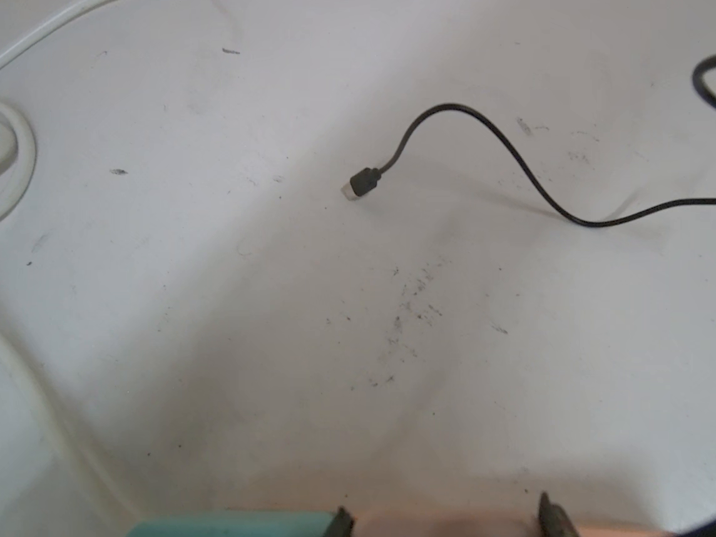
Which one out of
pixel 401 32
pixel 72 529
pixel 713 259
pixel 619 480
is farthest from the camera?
pixel 401 32

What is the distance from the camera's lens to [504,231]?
201mm

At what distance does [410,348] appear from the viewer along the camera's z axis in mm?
188

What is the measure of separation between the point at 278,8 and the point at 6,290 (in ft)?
0.776

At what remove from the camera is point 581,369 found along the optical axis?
0.530 feet

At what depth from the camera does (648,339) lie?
0.522 feet

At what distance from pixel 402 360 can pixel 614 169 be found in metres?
0.142

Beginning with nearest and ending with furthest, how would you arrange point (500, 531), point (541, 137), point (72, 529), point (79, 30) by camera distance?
1. point (500, 531)
2. point (72, 529)
3. point (541, 137)
4. point (79, 30)

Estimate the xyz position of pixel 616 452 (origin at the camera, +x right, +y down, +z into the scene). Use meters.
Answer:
(0.100, 0.067, 0.144)

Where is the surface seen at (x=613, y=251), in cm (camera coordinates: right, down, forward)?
(12.1, -0.8, 18.0)

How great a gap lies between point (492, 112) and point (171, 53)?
234 millimetres

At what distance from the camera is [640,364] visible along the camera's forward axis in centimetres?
15.6

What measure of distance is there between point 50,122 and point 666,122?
0.386 meters

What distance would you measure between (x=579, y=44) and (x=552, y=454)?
22.8 centimetres

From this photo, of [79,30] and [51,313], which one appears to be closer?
[51,313]

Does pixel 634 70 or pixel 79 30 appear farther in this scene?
pixel 79 30

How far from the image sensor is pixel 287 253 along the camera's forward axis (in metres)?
0.230

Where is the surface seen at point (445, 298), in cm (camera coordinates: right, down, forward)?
(4.2, 1.3, 19.4)

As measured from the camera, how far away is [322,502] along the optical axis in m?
0.169

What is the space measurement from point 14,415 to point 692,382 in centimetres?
30.5

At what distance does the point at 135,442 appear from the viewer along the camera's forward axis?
0.205m

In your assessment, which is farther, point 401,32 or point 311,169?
point 401,32

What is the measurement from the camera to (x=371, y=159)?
0.802 feet
